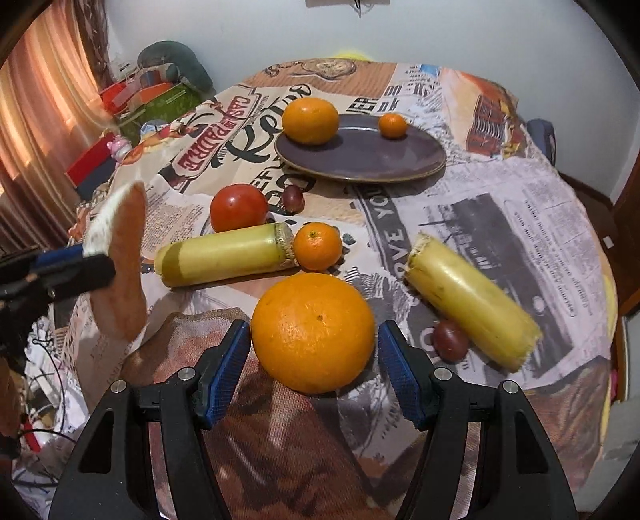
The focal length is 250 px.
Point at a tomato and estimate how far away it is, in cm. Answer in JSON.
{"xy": [239, 208], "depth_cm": 18.1}
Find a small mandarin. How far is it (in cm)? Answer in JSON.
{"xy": [393, 125], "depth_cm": 26.5}
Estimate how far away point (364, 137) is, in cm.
28.1
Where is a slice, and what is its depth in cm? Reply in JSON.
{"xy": [124, 248], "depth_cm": 11.2}
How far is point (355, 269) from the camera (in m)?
0.172
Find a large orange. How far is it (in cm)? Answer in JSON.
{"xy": [312, 332], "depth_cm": 10.1}
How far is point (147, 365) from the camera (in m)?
0.134
